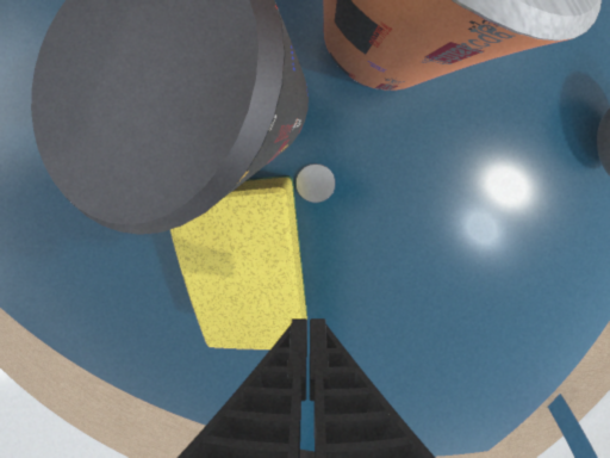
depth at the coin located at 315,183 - 16.0 cm
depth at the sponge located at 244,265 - 14.4 cm
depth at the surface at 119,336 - 22.4 cm
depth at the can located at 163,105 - 4.7 cm
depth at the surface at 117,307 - 21.0 cm
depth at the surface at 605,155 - 11.3 cm
